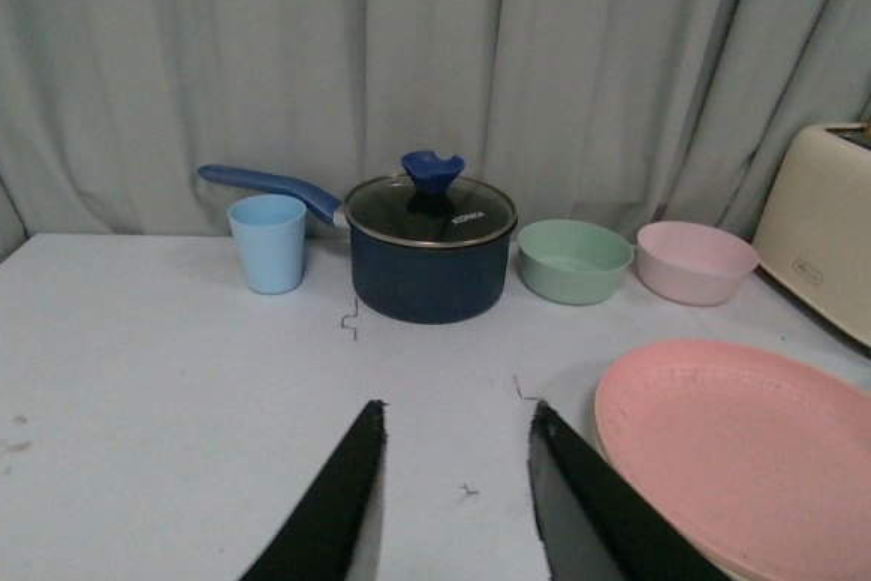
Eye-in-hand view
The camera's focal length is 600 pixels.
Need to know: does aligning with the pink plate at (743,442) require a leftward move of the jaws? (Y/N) N
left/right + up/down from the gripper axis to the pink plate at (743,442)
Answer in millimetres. 250 millimetres right and 252 millimetres down
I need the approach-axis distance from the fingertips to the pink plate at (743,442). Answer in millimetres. 240 millimetres
